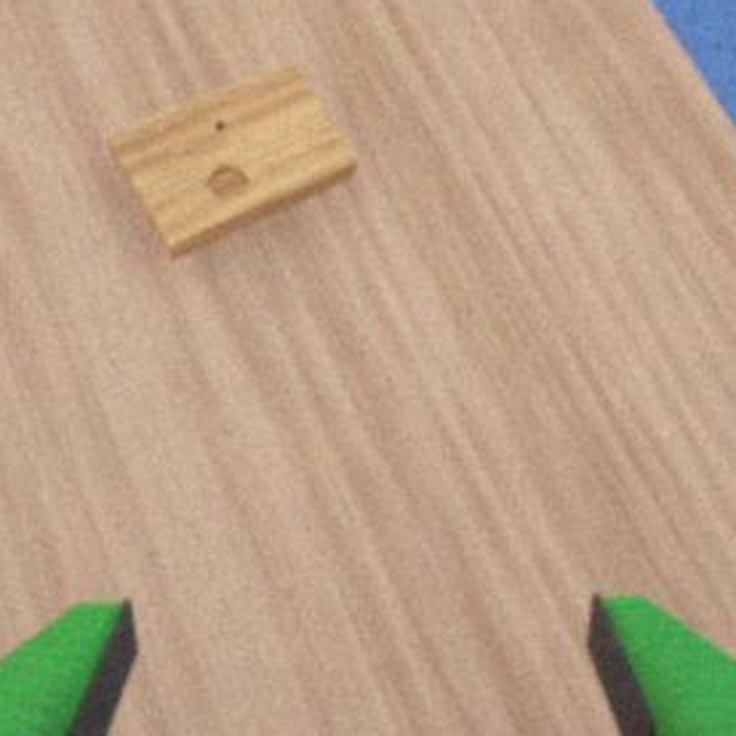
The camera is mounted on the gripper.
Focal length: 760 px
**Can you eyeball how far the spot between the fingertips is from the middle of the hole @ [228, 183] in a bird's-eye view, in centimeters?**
~16.0 cm

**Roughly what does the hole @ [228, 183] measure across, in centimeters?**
~1.6 cm

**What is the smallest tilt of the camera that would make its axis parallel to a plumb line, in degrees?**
~18 degrees

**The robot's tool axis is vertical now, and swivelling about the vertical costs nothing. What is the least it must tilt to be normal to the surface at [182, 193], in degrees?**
~0 degrees

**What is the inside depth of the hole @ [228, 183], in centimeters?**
~0.5 cm

